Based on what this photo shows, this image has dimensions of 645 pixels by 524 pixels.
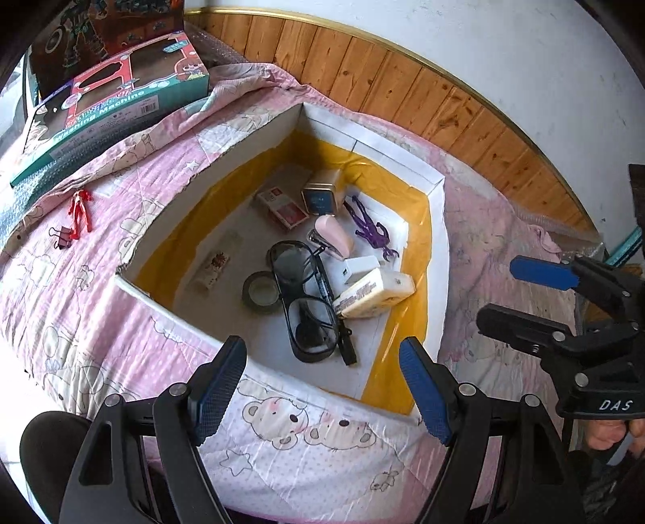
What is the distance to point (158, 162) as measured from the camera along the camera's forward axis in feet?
1.020

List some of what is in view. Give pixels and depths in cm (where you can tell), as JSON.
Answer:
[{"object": "tape roll", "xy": [261, 290], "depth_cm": 26.6}, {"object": "binder clip", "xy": [62, 238]}, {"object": "pink stapler", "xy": [336, 236], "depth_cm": 29.5}, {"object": "tissue pack", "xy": [374, 292], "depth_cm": 22.7}, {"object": "toy carton marked Washing Machine", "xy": [120, 96]}, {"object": "tin", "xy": [320, 196], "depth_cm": 31.1}]

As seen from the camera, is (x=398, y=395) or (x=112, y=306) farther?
(x=112, y=306)

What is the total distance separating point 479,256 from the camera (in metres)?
0.428

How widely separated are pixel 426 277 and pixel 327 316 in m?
0.117

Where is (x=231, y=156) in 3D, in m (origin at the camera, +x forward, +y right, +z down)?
(0.200, -0.084, -0.108)

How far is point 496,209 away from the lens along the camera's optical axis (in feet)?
1.882

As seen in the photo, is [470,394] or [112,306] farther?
[112,306]

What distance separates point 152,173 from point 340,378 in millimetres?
396

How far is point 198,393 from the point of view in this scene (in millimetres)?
69

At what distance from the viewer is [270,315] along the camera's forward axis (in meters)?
0.262

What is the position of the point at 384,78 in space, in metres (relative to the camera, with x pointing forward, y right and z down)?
(0.466, 0.157, -0.488)

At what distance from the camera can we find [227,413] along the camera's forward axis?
0.202 metres

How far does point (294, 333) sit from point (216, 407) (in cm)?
18.5

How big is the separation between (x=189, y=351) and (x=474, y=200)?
683mm

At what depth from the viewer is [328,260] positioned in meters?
0.317

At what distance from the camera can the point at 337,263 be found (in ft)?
1.045

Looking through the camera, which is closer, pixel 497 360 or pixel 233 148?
pixel 233 148
